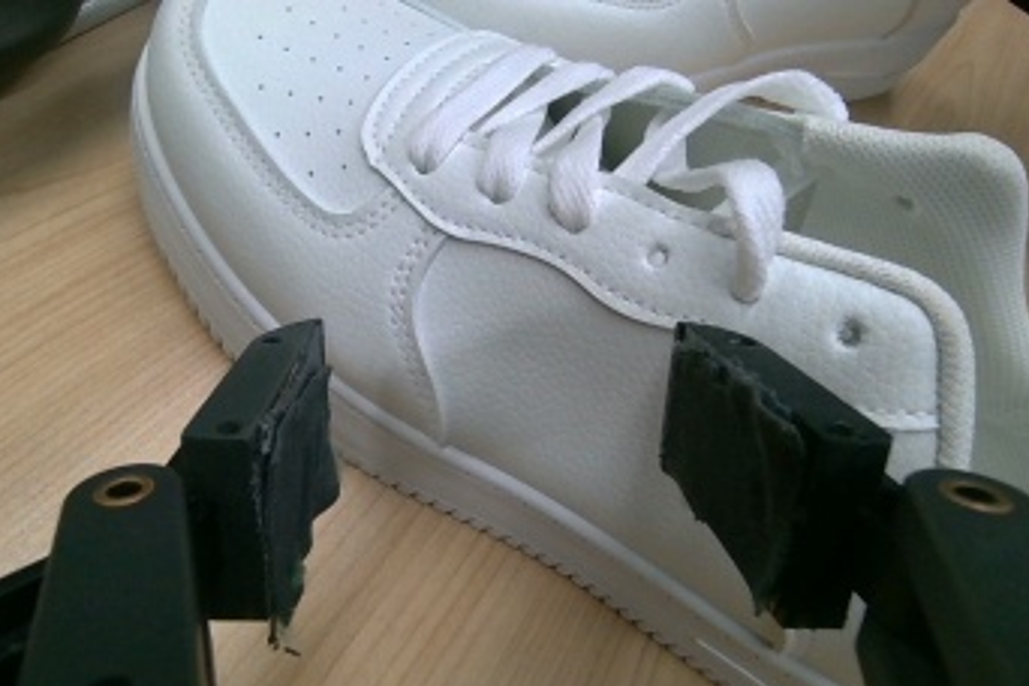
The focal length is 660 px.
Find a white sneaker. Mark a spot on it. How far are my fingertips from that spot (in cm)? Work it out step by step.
Where the fingertips would meet: pixel (491, 372), depth ≈ 11.2 cm
White sneaker: pixel (365, 203), depth ≈ 13.7 cm
Forward = object depth - fingertip depth = 13.7 - 11.2 = 2.5 cm
Right of the fingertips ≈ -2.4 cm
Down from the fingertips ≈ -3.5 cm
Distance = sqrt(forward^2 + right^2 + down^2) = sqrt(2.5^2 + (-2.4)^2 + (-3.5)^2) = 4.9 cm
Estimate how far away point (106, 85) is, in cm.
20.3
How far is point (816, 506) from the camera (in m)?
0.071
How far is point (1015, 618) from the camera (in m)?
0.052
